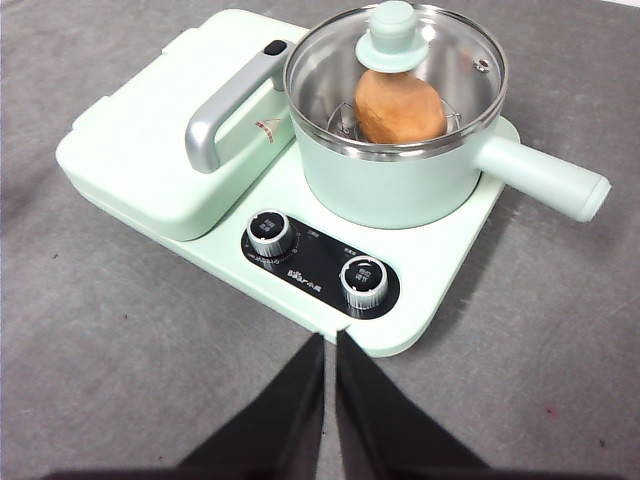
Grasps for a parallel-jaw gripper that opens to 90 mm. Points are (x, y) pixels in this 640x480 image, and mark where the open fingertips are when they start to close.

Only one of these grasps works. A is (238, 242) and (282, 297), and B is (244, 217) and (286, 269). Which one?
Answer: B

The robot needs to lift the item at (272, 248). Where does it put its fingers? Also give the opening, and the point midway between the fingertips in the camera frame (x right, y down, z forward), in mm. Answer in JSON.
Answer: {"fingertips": [[253, 210], [282, 272]], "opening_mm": 66, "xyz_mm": [-48, 1, 356]}

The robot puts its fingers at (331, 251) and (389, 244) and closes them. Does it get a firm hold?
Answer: No

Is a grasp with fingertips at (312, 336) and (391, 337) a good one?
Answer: No

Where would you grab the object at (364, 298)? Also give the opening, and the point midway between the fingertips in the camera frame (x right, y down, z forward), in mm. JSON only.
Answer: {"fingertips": [[327, 287], [401, 285]], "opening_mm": 53, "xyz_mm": [26, 35, 326]}

